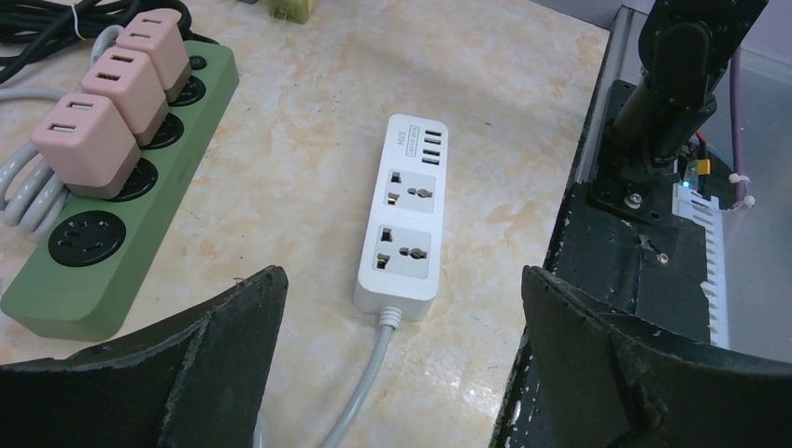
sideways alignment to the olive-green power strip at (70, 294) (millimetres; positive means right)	-171
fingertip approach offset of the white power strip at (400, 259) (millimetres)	61
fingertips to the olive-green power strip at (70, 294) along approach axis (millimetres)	22
